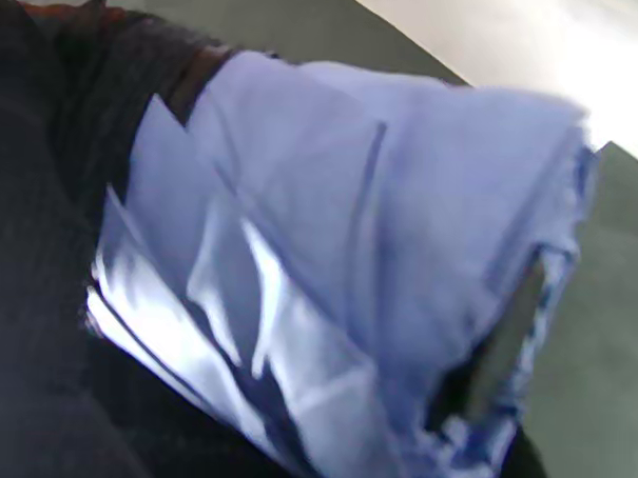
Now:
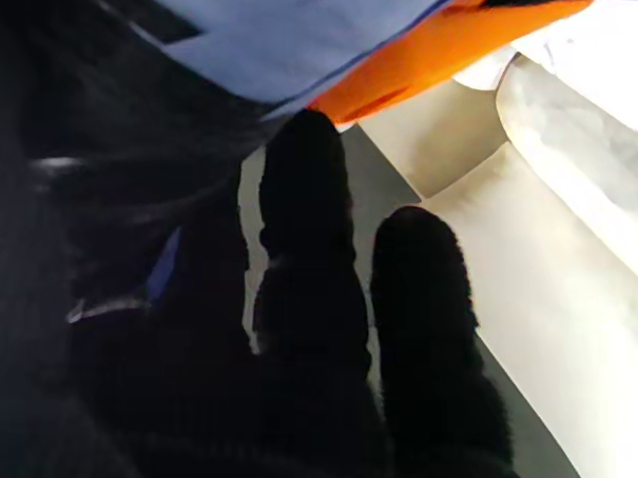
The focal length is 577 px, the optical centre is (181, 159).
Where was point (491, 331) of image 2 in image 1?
[450, 52]
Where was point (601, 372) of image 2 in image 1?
[547, 52]
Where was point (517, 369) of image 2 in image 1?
[477, 75]
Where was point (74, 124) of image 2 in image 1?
moved
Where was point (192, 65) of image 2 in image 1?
moved
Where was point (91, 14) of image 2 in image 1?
moved
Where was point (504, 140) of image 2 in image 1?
out of view
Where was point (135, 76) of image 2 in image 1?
moved
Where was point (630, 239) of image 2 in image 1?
out of view
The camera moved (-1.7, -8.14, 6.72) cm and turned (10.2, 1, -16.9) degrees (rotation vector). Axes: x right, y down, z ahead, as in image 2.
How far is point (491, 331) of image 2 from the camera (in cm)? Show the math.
Same point in image 1: (450, 52)
Lens distortion: small
Corrected for the turn = (450, 52) rotated by (-10.2, -1, 16.9) degrees = (441, 235)
Parallax in y = 235 - 331 = -96 px
Pixels from centre = 235 - 159 = 76 px
Depth = (focal length * move down - pixels from centre * move ahead) / parallax = (577 * (-8.14) - 76 * 6.72) / (-96) = (-4696.78 - 510.72) / (-96) = -5207.5 / (-96) = 54.2 cm
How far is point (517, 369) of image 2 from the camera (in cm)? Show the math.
Same point in image 1: (477, 75)
Lens distortion: small
Corrected for the turn = (477, 75) rotated by (-10.2, -1, 16.9) degrees = (462, 265)
Parallax in y = 265 - 369 = -104 px
Pixels from centre = 265 - 159 = 106 px
Depth = (focal length * move down - pixels from centre * move ahead) / parallax = (577 * (-8.14) - 106 * 6.72) / (-104) = (-4696.78 - 712.32) / (-104) = -5409.1 / (-104) = 52.0 cm
